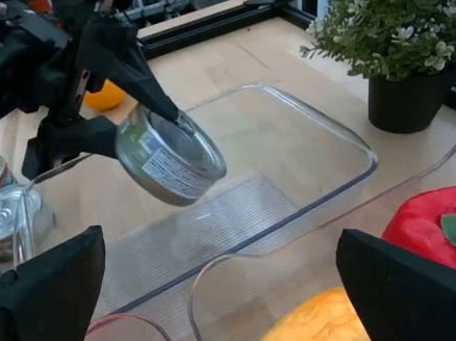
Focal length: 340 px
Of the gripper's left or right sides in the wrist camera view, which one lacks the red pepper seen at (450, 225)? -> left
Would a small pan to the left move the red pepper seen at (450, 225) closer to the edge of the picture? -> yes
